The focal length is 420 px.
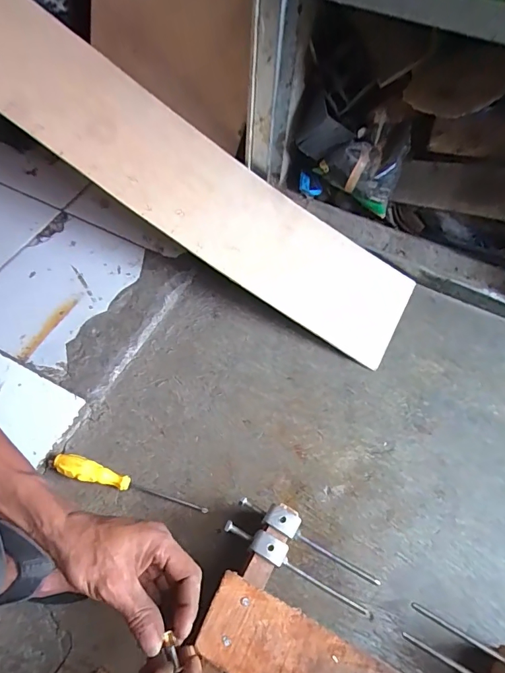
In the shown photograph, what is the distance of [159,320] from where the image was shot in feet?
2.380

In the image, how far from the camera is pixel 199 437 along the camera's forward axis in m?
0.609

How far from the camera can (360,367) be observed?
0.688 metres

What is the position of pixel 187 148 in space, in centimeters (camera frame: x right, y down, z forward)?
(-11.2, -31.1, 73.5)

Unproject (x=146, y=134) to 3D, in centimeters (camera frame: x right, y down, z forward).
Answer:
(-17.5, -32.4, 71.4)

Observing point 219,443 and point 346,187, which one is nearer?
point 219,443

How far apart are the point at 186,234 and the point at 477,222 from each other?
498 mm

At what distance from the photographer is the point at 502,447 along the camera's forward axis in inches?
24.54

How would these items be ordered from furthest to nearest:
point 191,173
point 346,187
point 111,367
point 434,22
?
point 346,187
point 191,173
point 111,367
point 434,22

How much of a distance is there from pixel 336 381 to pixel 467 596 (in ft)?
1.093

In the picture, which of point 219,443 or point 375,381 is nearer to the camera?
point 219,443

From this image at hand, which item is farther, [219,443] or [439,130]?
[439,130]

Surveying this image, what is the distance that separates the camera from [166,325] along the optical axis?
2.382 feet

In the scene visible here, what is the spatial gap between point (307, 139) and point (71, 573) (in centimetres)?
75.2

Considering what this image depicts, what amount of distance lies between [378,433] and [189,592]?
0.396m

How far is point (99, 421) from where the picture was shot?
2.020 ft

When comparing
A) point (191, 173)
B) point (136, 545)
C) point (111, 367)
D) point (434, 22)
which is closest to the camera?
point (136, 545)

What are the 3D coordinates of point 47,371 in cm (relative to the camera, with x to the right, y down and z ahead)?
(-32.2, 5.8, 63.6)

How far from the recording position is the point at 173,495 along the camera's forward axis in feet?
1.832

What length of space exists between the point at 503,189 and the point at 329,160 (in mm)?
294

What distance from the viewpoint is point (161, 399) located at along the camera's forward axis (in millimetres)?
641

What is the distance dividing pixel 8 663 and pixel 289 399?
19.44 inches

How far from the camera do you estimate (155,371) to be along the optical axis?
67.3 centimetres
